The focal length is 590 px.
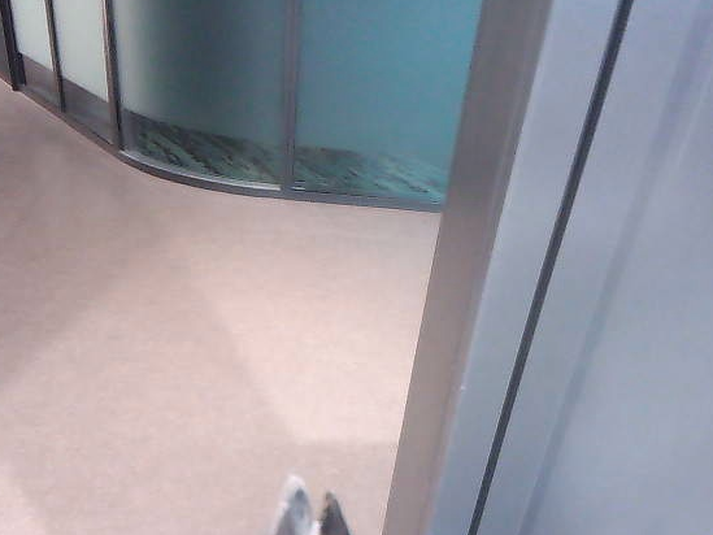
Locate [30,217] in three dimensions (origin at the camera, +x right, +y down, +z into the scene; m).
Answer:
(-1.153, -0.176, 2.127)

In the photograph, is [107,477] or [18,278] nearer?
[107,477]

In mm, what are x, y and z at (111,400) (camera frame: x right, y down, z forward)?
(-560, 305, 1358)

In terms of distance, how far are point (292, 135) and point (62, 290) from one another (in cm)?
112.0

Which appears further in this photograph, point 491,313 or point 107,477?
point 107,477

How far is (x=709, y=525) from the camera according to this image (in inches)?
13.57

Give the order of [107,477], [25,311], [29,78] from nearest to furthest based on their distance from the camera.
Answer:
1. [107,477]
2. [25,311]
3. [29,78]

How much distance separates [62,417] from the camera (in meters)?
1.296

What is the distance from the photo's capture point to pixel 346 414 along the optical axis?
1.404m

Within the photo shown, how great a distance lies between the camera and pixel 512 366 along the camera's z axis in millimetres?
267

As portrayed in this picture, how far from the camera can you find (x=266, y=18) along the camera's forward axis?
2240 mm

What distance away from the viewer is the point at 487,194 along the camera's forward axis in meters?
0.248

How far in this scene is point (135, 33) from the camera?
7.821ft

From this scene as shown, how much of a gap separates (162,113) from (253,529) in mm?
1910

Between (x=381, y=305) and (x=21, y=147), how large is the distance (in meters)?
1.919

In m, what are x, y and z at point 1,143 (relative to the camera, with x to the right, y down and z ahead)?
(-1.609, -0.563, 2.737)

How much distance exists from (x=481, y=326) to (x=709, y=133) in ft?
0.383

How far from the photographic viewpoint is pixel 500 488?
303mm

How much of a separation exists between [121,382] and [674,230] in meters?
1.390

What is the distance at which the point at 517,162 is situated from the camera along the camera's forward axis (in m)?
0.222

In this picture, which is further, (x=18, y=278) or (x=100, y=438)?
(x=18, y=278)

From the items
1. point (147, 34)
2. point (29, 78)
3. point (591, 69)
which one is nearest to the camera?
point (591, 69)

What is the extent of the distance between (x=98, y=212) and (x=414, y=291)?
3.995 feet
